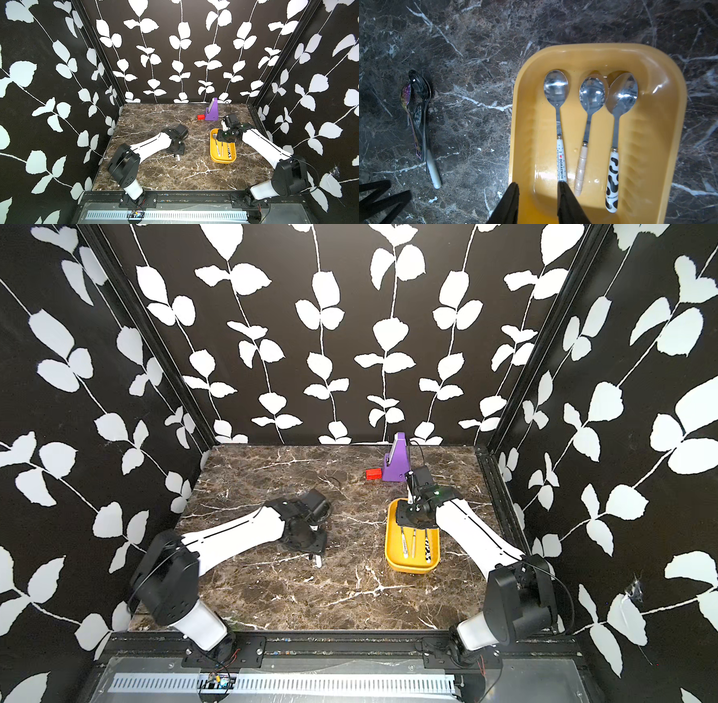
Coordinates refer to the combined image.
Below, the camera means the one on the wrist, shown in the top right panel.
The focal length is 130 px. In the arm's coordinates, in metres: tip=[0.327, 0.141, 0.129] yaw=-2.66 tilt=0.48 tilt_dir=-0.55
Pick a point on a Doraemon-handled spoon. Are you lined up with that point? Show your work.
Doraemon-handled spoon: at (561, 161)
Where the gripper would land: (555, 144)
Offset right in the picture ≈ 0.010 m
Offset up in the picture ≈ -0.022 m
Picture right, in the arm's axes = (cos(yaw), sin(yaw)) = (cos(-2.66), sin(-2.66)) = (-0.886, -0.463)
Picture up, in the arm's axes = (-sin(yaw), cos(yaw)) = (0.463, -0.886)
Move = offset right × picture right + offset up × picture up = 0.010 × (-0.886, -0.463) + (-0.022) × (0.463, -0.886) = (-0.019, 0.015) m
Target = tip + move = (0.327, 0.141) + (-0.019, 0.015) = (0.308, 0.156) m
Length of the move = √((-0.019)² + 0.015²) = 0.024 m
Lined up (within 0.02 m)? 0.024 ≥ 0.02, so no
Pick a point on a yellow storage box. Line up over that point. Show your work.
Yellow storage box: at (520, 116)
Where the gripper would land: (555, 144)
Offset right in the picture ≈ -0.040 m
Offset up in the picture ≈ 0.045 m
Picture right, in the arm's axes = (cos(yaw), sin(yaw)) = (cos(-2.66), sin(-2.66)) = (-0.886, -0.463)
Picture up, in the arm's axes = (-sin(yaw), cos(yaw)) = (0.463, -0.886)
Move = offset right × picture right + offset up × picture up = -0.040 × (-0.886, -0.463) + 0.045 × (0.463, -0.886) = (0.056, -0.021) m
Target = tip + move = (0.327, 0.141) + (0.056, -0.021) = (0.383, 0.120) m
Length of the move = √(0.056² + (-0.021)²) = 0.060 m
Already lined up (within 0.02 m)? 0.060 ≥ 0.02, so no
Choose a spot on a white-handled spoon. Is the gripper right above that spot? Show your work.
White-handled spoon: at (434, 174)
Where the gripper would land: (555, 144)
Offset right in the picture ≈ -0.264 m
Offset up in the picture ≈ -0.084 m
Picture right, in the arm's axes = (cos(yaw), sin(yaw)) = (cos(-2.66), sin(-2.66)) = (-0.886, -0.463)
Picture up, in the arm's axes = (-sin(yaw), cos(yaw)) = (0.463, -0.886)
Move = offset right × picture right + offset up × picture up = -0.264 × (-0.886, -0.463) + (-0.084) × (0.463, -0.886) = (0.195, 0.197) m
Target = tip + move = (0.327, 0.141) + (0.195, 0.197) = (0.522, 0.338) m
Length of the move = √(0.195² + 0.197²) = 0.277 m
Lined up (within 0.02 m)? 0.277 ≥ 0.02, so no
